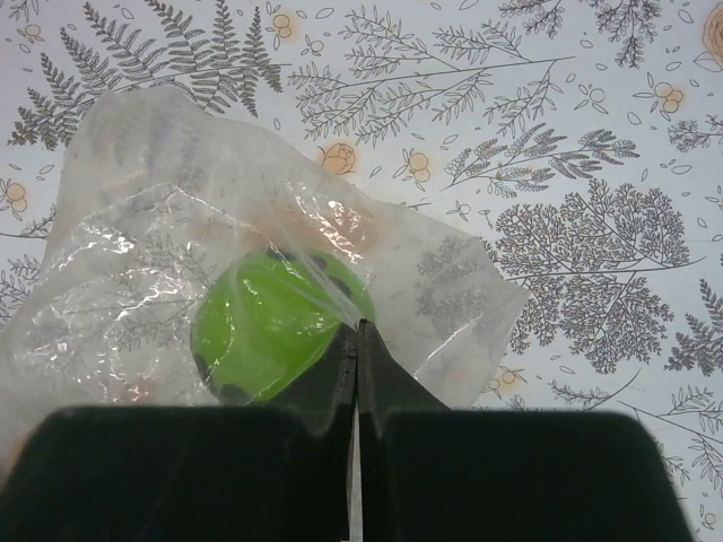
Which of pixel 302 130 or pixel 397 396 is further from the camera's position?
pixel 302 130

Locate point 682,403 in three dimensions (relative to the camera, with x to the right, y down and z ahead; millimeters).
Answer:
(180, 72, 247)

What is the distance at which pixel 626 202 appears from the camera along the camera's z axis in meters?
0.24

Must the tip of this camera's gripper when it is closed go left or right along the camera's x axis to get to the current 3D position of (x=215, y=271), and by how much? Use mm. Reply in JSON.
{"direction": "left", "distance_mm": 79}

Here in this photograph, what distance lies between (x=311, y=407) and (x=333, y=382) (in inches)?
0.54

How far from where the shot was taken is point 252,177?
247 mm

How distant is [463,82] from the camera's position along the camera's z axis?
0.24m

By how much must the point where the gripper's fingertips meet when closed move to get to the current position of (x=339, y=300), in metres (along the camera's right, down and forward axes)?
(-0.010, -0.007, 0.070)

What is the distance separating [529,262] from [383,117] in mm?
114

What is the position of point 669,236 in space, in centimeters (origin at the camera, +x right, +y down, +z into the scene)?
(17.1, -2.2, 24.5)

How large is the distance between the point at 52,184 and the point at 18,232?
33 mm

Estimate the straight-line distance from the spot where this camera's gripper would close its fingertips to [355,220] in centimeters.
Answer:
10.9

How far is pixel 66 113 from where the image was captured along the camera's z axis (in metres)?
0.25

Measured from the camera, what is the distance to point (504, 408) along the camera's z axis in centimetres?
24.8

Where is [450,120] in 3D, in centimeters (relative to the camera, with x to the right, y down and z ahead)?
(4.9, -8.6, 24.5)

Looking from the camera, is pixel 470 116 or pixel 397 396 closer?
pixel 397 396

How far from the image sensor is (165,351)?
10.04 inches

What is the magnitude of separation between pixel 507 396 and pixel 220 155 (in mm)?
210

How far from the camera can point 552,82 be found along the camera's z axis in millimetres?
244

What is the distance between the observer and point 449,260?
24.6 cm

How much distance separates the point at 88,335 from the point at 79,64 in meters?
0.15

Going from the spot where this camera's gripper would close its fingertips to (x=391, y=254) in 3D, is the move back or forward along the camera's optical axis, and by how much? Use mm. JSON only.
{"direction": "forward", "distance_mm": 97}

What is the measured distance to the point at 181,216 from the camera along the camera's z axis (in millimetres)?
248

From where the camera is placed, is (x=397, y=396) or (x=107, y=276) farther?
(x=107, y=276)

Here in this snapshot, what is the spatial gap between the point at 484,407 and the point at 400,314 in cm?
7.0
